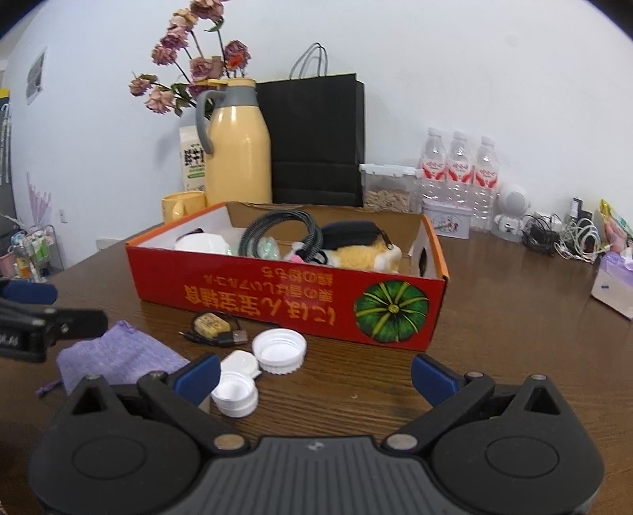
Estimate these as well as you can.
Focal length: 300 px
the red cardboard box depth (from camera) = 25 cm
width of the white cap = 4 cm
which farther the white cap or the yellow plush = The yellow plush
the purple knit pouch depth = 20 cm
